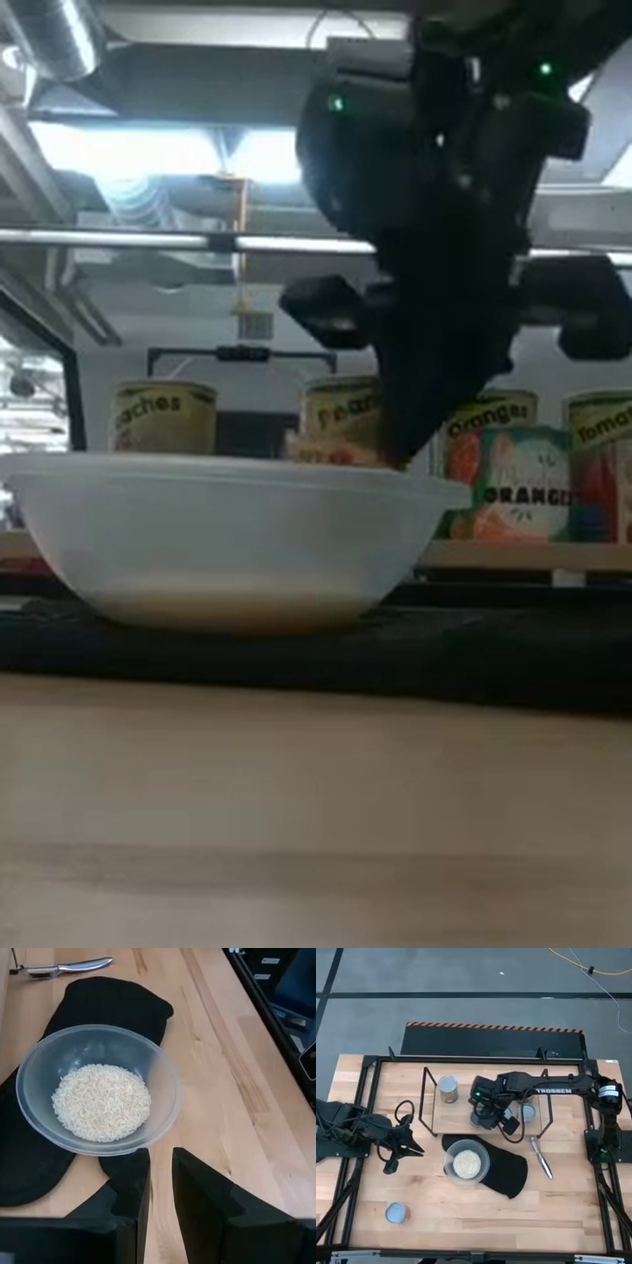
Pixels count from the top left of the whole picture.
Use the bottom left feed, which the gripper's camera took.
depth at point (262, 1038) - 45.6 cm
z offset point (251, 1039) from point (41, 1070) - 17.1 cm
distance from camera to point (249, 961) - 72.5 cm
